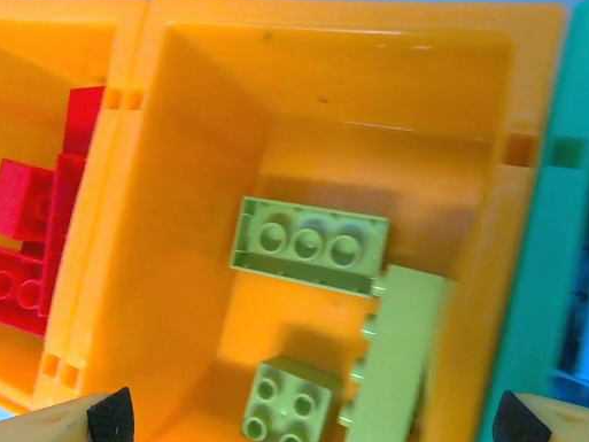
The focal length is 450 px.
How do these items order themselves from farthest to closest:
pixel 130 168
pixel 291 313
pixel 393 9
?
pixel 291 313 > pixel 130 168 > pixel 393 9

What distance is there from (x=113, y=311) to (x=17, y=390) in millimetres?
94

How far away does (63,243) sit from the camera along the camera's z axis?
0.594 ft

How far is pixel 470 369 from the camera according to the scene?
0.099m

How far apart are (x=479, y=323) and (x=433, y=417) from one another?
2.4 centimetres

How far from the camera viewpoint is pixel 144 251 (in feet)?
0.501

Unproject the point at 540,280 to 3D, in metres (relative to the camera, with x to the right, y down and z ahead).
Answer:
(0.053, 0.013, 0.094)

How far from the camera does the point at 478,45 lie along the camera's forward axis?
0.359 ft

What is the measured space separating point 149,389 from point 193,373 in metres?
0.027

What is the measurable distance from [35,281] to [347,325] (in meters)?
0.138

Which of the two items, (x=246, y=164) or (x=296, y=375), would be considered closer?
(x=296, y=375)

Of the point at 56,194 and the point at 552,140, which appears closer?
the point at 552,140

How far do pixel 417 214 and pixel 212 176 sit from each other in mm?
83

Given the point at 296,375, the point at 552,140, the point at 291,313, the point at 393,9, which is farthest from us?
the point at 291,313

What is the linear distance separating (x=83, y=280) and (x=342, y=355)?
4.05 inches

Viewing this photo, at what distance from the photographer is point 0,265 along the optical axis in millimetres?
206

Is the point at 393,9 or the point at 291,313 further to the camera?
the point at 291,313

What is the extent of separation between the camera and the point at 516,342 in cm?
9.4

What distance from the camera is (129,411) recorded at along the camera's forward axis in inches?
3.69

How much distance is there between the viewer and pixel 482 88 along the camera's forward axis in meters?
0.130

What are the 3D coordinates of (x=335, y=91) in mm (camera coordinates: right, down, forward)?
(15, -46, 164)

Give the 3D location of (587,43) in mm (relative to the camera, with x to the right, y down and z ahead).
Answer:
(63, -38, 97)

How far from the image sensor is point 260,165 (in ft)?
0.685
